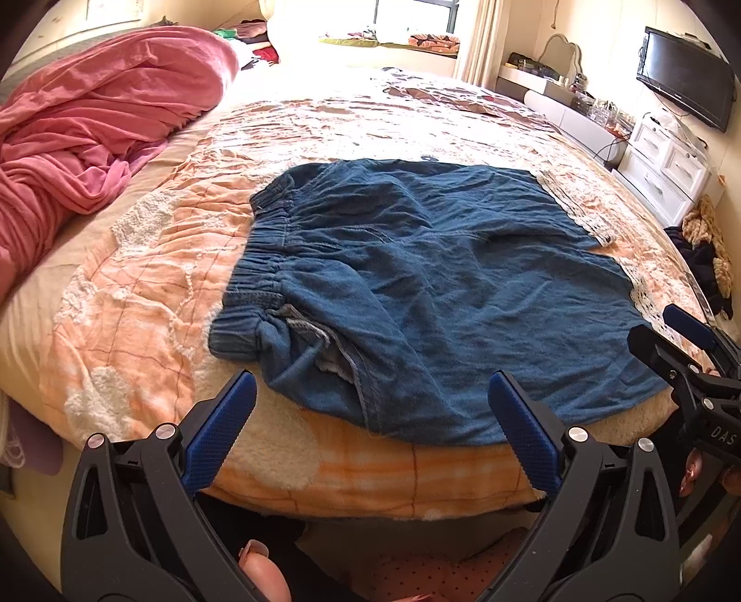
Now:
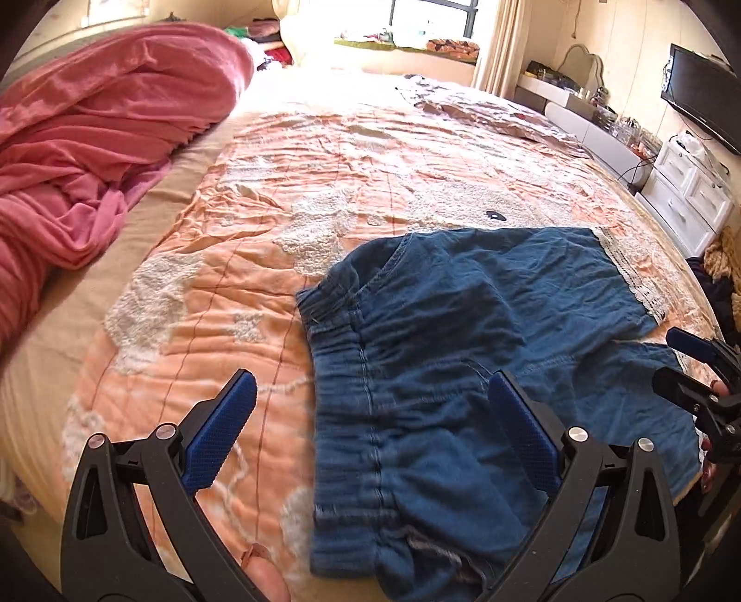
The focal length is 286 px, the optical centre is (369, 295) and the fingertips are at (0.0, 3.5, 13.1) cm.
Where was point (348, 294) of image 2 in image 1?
[284, 191]
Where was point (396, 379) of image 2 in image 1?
[306, 230]
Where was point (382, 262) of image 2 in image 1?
[314, 176]
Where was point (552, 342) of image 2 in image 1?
[454, 224]
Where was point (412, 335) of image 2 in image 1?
[325, 209]
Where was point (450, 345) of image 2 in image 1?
[359, 221]
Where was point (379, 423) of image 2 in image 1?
[287, 253]
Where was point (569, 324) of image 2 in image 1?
[474, 213]
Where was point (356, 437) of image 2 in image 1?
[267, 258]
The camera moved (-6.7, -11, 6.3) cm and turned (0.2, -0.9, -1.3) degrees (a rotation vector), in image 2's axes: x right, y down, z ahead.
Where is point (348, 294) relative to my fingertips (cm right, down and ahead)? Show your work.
In image 1: (284, 191)
Lens distortion: too large to triangulate
Depth ≈ 21.7 cm
Right of the camera = (x − centre x) × depth ÷ focal length = (348 − 369) × 21.7 ÷ 286 = -1.6 cm
Down from the camera = (y − centre y) × depth ÷ focal length = (294 − 295) × 21.7 ÷ 286 = -0.1 cm
From the fingertips = (right, down, depth) − fingertips = (-1.6, -0.1, 21.7) − (0.0, 3.5, 13.1) = (-1.6, -3.6, 8.6) cm
If I closed now, would that point be between the fingertips? no
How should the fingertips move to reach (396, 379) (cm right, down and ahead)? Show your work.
In image 1: (306, 230)
Lens distortion: small
Corrected for the turn = (306, 230) rotated by (-0.2, 0.9, 1.3) degrees = (312, 230)
Parallax in y = 230 − 379 = -149 px
Pixels from centre = 230 − 295 = -65 px
Depth = (focal length × move down − pixels from centre × move ahead) ÷ parallax = (286 × (-11) − (-65) × 6.3) ÷ (-149) = (-3146 − (-409.5)) ÷ (-149) = -2736.5 ÷ (-149) = 18.4 cm
Right of the camera ≈ 1.8 cm
Down from the camera ≈ 5.6 cm
From the fingertips = (right, down, depth) − fingertips = (1.8, 5.6, 18.4) − (0.0, 3.5, 13.1) = (1.8, 2.1, 5.3) cm
If I closed now, would that point be between the fingertips? no
